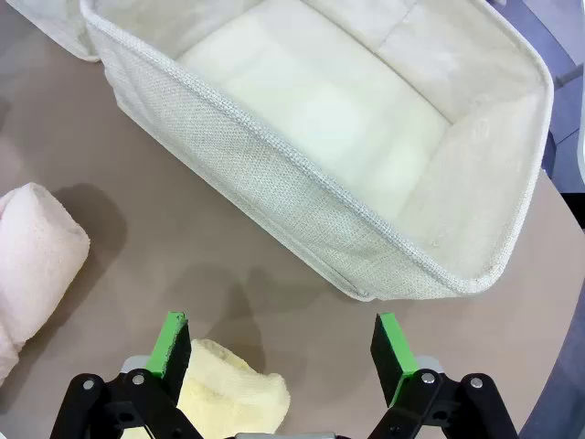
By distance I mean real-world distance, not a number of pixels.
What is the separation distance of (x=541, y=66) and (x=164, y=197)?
1.046 ft

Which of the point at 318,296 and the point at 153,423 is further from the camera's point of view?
the point at 318,296

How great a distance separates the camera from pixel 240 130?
0.439ft

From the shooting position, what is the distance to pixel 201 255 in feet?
0.771

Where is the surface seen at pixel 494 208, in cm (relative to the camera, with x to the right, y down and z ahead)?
(11.9, -1.0, 17.1)

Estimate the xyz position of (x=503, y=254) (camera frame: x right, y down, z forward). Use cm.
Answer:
(10.5, 1.4, 14.3)

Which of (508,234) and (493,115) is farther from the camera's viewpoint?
(493,115)

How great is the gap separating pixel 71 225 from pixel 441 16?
334 millimetres

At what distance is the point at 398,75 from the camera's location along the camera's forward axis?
28.8 centimetres

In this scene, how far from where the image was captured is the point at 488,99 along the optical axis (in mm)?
251

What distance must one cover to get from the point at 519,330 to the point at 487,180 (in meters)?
0.201

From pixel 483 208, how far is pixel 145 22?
0.262m

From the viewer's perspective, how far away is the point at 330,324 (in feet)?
0.811

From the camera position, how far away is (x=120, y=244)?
224mm

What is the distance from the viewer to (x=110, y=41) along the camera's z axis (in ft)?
0.427

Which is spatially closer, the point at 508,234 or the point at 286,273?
the point at 508,234

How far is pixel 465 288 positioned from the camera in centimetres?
13.5
